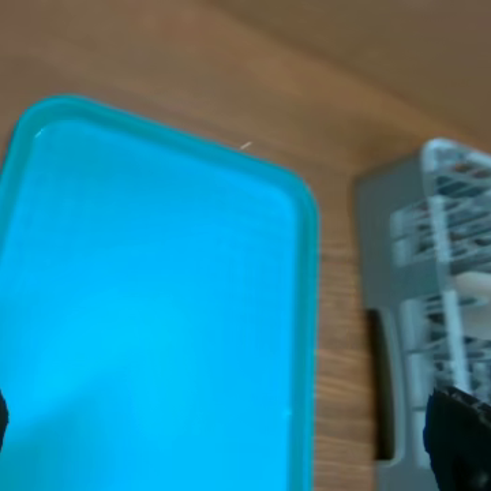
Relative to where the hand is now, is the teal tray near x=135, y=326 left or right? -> Left.
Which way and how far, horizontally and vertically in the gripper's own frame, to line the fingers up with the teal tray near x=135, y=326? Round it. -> Left by 7 cm, down by 15 cm.
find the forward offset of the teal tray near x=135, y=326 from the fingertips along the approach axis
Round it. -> 23 cm.
